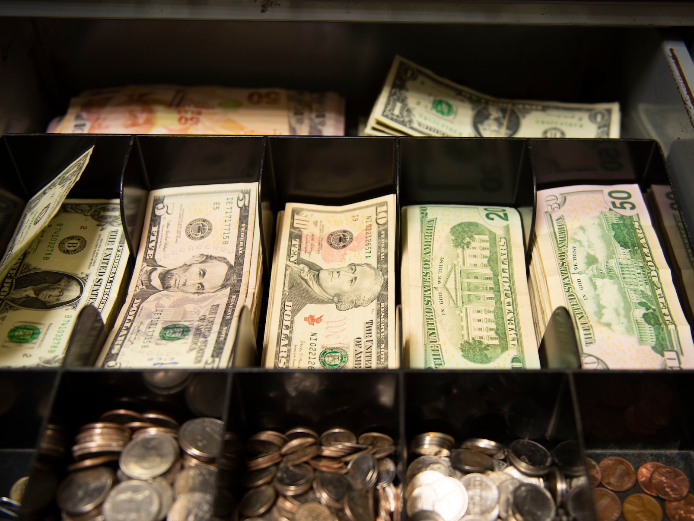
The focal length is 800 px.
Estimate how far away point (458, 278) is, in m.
0.43
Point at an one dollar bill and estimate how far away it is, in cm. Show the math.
Pixel: (477, 111)
Edges: (377, 101), (619, 125)
Size in the image = √((619 − 377)² + (125 − 101)²) = 243 px
Real size ≈ 14.8 cm
Distance from the camera = focal length × real size ÷ size in the image = 800 × 14.8 ÷ 243 = 48.7 cm
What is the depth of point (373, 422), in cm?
37.8
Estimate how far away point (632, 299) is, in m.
0.40
